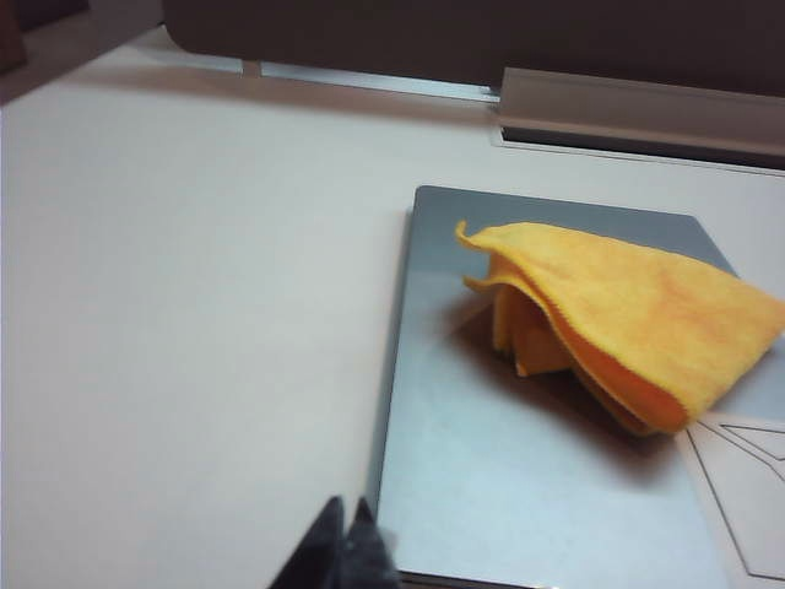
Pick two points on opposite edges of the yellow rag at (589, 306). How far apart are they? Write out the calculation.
True span ≈ 14.7 cm
Edges: (459, 241), (735, 380)
Apparent span = sqrt((735 - 459)^2 + (380 - 241)^2) = 309 px
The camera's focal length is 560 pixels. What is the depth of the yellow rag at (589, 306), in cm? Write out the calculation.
Depth = focal length * true span / apparent span = 560 * 14.7 / 309 = 26.6 cm
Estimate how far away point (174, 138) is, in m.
0.561
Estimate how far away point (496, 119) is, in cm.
71.3
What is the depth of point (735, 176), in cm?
61.7
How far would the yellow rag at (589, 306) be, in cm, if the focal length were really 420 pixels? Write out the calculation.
Depth = focal length * true span / apparent span = 420 * 14.7 / 309 = 20.0 cm
